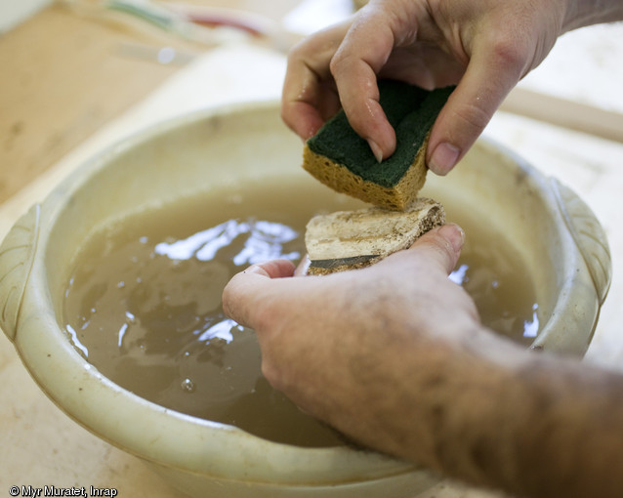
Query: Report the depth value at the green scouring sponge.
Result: I'd estimate 41.9 cm.
